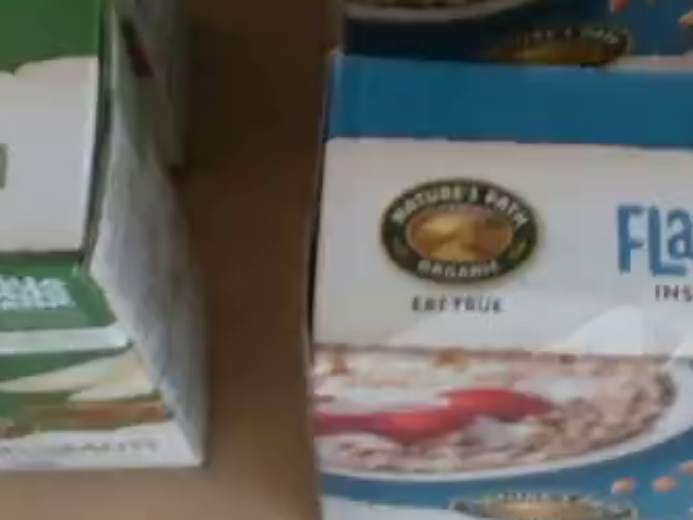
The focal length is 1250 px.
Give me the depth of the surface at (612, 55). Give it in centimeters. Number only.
37.2

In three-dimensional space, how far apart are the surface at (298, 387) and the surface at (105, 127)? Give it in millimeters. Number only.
198

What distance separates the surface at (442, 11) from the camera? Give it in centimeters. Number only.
35.0

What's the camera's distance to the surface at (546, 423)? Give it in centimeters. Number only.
27.3

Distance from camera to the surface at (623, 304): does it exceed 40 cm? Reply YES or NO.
NO

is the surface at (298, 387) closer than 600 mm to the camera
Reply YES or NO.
YES

